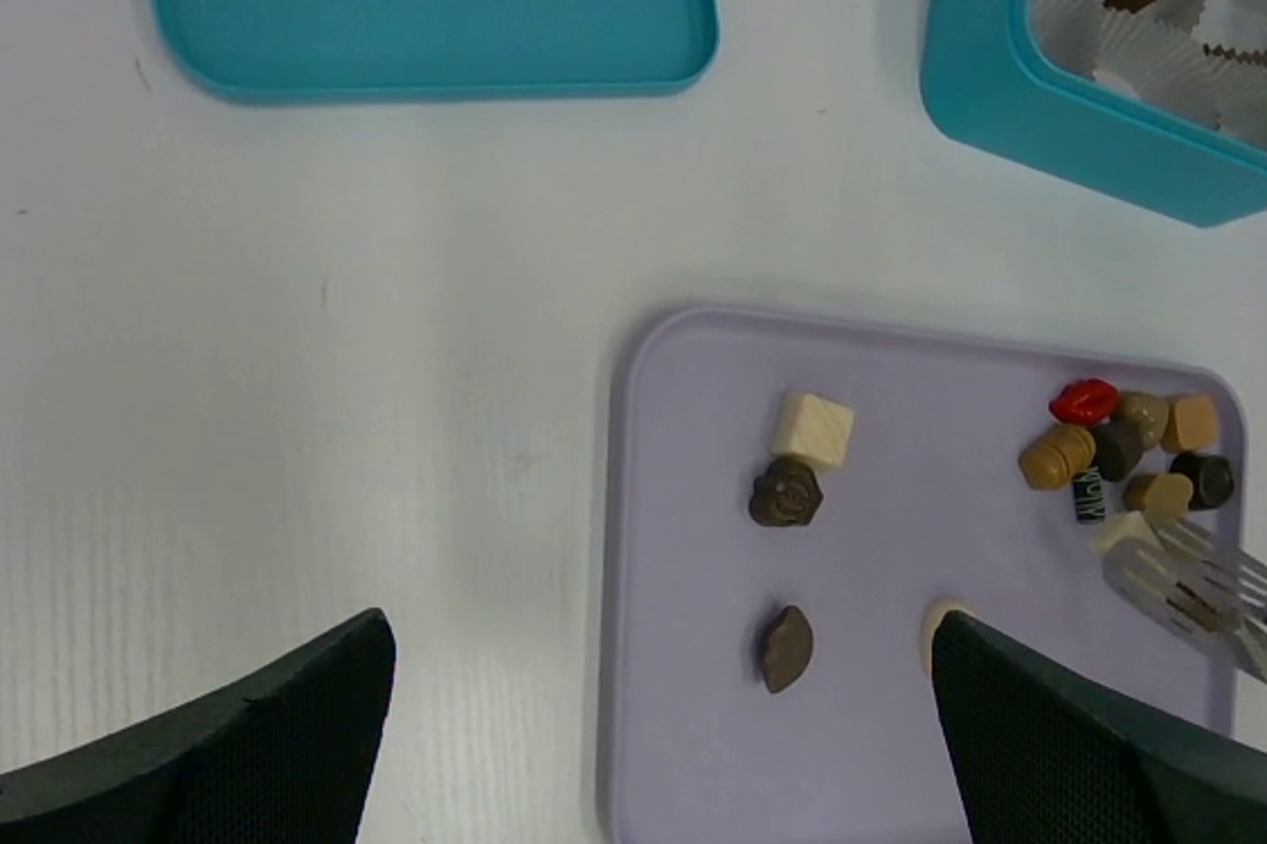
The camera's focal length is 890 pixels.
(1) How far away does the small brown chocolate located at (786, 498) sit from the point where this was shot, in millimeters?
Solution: 323 mm
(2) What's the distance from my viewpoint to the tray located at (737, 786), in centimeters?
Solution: 33.9 cm
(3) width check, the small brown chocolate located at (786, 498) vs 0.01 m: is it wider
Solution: Yes
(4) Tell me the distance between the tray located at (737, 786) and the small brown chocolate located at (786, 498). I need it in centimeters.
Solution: 11.2 cm
